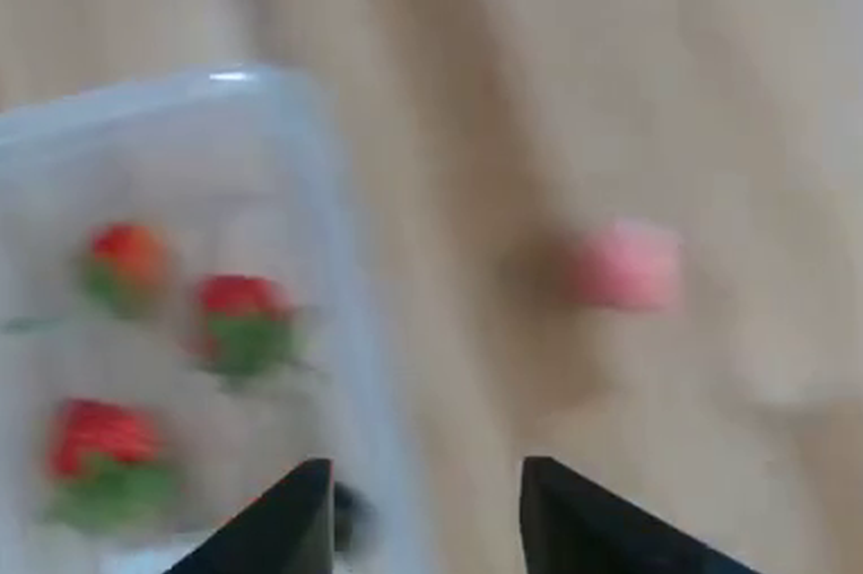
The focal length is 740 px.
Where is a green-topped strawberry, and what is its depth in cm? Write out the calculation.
Location: (109, 464)
Edge pixels: (48, 465), (170, 465)
Span in the image = 170 - 48 = 122 px
Actual span ≈ 4.0 cm
Distance from the camera = focal length × actual span / span in the image = 740 × 4.0 / 122 = 24.3 cm
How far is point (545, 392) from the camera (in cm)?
24.8
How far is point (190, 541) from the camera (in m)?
0.246
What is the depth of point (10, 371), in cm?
25.1
